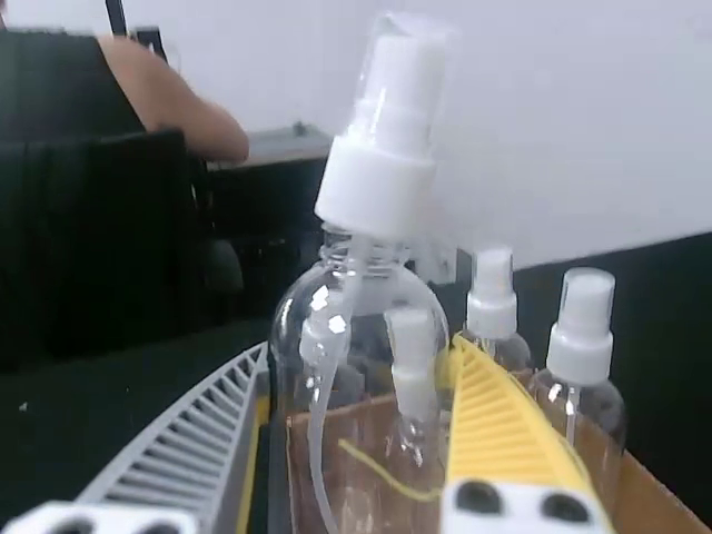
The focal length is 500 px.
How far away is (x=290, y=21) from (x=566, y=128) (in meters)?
1.29

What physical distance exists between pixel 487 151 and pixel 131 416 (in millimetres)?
1127

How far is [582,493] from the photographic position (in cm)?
7.4

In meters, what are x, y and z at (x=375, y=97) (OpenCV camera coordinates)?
(0.007, -0.032, 0.100)

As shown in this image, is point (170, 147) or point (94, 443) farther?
point (170, 147)

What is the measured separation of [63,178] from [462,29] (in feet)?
3.54

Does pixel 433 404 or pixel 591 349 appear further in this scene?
pixel 591 349

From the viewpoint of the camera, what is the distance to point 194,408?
3.89 inches

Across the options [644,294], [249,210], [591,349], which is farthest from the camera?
[249,210]

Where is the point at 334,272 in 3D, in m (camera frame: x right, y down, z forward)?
(-0.002, 0.003, 0.113)

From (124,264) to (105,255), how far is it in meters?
0.03

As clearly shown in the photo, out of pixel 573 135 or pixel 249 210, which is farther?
pixel 249 210

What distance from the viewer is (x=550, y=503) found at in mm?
73

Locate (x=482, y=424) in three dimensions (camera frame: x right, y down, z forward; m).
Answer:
(0.026, 0.030, 0.094)

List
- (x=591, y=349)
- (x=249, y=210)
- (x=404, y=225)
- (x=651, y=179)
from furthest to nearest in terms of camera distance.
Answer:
(x=249, y=210)
(x=651, y=179)
(x=591, y=349)
(x=404, y=225)

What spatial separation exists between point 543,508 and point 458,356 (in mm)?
45

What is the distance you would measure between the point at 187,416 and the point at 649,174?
958 mm

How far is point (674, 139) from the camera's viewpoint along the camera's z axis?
0.81m

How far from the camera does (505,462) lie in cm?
8.5

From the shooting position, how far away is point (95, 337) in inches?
25.69

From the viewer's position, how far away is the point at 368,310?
11.0 cm

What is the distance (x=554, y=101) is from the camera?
3.420 ft

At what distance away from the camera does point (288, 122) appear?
208.2 centimetres
